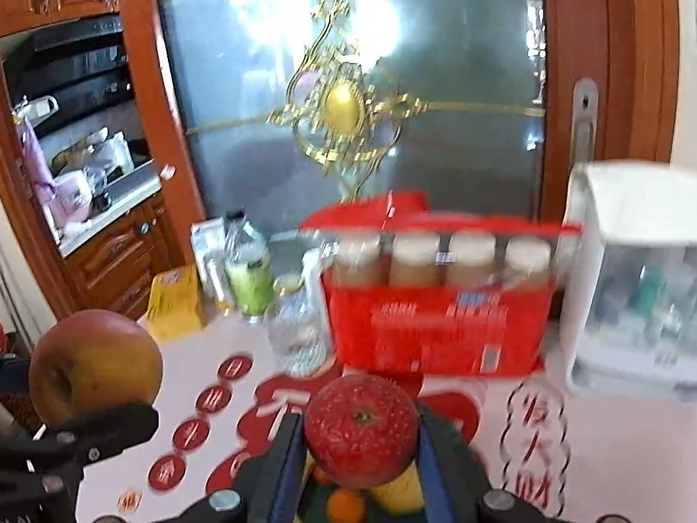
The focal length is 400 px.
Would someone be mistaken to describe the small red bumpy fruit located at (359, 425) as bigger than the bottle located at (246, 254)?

yes

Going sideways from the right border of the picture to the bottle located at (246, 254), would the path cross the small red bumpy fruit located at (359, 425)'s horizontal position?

yes

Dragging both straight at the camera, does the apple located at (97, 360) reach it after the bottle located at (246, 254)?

no

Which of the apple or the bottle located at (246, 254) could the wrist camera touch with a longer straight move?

the bottle

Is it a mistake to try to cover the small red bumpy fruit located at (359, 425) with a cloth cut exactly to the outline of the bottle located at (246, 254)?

no

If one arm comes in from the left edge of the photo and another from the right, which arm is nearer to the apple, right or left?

left

